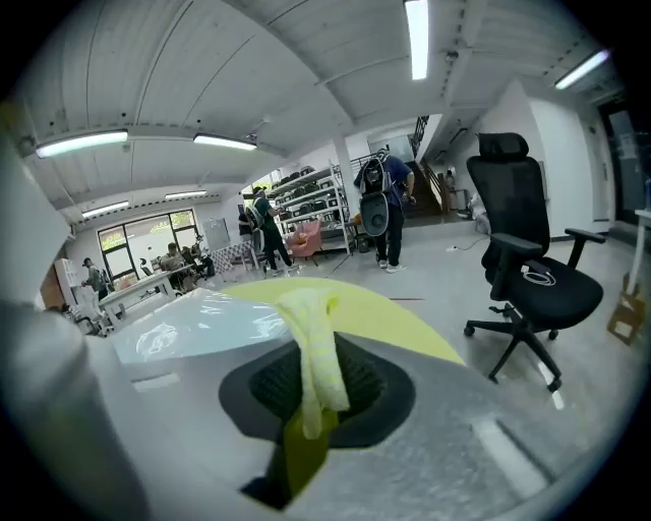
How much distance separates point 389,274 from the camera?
184.4 cm

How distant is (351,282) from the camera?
1.90 m

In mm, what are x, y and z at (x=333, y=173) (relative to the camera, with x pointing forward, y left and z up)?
(2824, -233, 1645)

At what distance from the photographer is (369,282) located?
1784 millimetres

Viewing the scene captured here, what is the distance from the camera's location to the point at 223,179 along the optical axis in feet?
12.48

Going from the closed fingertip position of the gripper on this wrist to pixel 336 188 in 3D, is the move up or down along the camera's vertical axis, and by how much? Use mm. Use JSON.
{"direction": "up", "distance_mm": 1393}

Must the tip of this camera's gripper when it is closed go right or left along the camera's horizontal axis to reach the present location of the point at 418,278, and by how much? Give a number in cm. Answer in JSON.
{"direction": "right", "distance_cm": 109.9}

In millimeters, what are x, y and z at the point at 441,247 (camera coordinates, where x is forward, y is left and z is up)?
(2152, -1982, 146)

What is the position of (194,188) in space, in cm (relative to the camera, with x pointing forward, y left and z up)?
(366.2, 383.0, 205.7)

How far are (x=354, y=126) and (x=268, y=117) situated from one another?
6.112ft

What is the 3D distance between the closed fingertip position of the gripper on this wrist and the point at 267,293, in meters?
0.24

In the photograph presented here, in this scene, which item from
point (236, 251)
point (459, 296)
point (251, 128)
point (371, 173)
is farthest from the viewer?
point (236, 251)

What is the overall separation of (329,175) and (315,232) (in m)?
1.47

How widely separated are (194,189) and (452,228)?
6769 millimetres

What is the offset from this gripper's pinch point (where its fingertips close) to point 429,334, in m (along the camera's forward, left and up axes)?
(0.022, -0.117, -0.026)

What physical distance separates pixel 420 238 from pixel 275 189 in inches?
140.20

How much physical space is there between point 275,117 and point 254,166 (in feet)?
6.51

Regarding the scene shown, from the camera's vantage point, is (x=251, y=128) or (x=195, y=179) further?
(x=195, y=179)

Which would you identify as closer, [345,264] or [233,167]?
[345,264]

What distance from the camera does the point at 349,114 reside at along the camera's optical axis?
2.44 m

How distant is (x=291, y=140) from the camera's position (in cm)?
309.4

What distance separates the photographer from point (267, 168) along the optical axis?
12.962 feet

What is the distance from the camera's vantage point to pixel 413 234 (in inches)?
114.57

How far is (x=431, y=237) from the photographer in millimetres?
2734

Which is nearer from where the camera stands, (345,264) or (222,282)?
(345,264)

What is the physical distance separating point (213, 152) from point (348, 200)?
122.47 inches

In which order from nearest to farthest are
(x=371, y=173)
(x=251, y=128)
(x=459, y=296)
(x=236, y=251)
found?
(x=459, y=296) → (x=371, y=173) → (x=251, y=128) → (x=236, y=251)
